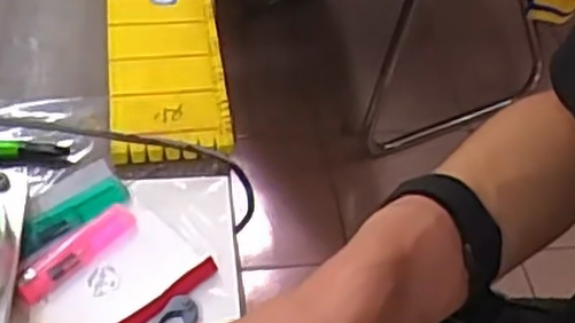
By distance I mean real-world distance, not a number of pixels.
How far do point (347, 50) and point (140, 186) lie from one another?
1062 mm

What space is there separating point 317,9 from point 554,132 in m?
1.210

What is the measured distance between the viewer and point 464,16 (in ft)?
4.741

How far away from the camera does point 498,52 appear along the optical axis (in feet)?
4.886

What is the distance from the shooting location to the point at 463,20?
144.5 cm

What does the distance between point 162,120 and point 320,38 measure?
3.388 ft

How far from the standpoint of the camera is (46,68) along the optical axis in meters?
0.584

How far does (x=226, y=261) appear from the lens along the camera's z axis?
47.5 centimetres

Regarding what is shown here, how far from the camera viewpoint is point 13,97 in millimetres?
559

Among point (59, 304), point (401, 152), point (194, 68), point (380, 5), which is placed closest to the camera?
point (59, 304)

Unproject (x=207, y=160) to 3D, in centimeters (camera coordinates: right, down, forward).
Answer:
(-5.4, 0.0, 52.5)

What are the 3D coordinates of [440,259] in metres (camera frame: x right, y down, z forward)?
(0.064, 0.041, 0.320)

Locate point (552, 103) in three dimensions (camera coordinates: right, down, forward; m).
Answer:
(0.145, -0.032, 0.412)

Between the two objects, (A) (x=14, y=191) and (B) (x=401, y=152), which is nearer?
(A) (x=14, y=191)

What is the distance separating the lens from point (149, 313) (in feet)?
1.436

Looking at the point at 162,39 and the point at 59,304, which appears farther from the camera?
the point at 162,39

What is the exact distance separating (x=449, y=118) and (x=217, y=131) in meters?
0.987

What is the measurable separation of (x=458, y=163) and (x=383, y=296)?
0.111 metres

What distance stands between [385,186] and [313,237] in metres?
0.168

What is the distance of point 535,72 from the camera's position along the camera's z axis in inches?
59.22

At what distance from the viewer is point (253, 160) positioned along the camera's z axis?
1.357 m

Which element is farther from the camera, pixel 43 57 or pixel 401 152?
pixel 401 152

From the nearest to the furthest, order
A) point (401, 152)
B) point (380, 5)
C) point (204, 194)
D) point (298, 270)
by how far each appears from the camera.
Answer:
point (204, 194)
point (298, 270)
point (401, 152)
point (380, 5)
